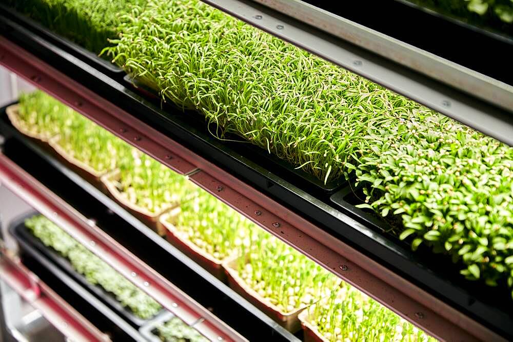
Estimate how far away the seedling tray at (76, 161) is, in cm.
270.7
